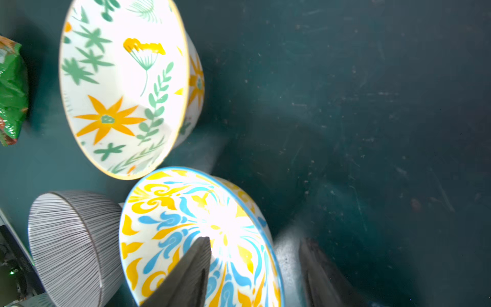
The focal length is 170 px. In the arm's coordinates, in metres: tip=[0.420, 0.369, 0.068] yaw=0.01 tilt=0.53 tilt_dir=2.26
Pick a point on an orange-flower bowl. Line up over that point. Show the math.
Orange-flower bowl: at (119, 87)
Spot straight below the gripper: (270, 211)
Gap right in the image ≈ -0.128 m
Gap up in the image ≈ 0.098 m
Image right, in the arm's axes = (cos(yaw), sin(yaw)) = (cos(0.01), sin(0.01)) = (1.000, 0.010)
Image up, in the arm's axes = (-sin(yaw), cos(yaw)) = (-0.010, 1.000)
Move = gap right · image right + gap up · image up = -0.128 · (1.000, 0.010) + 0.098 · (-0.010, 1.000) = (-0.129, 0.097) m
Goal = tip + move = (0.420, 0.369) + (-0.129, 0.097) = (0.291, 0.466) m
Length of the move = √((-0.129)² + 0.097²) = 0.161 m
Already lined up (within 0.02 m)? 0.161 ≥ 0.02, so no
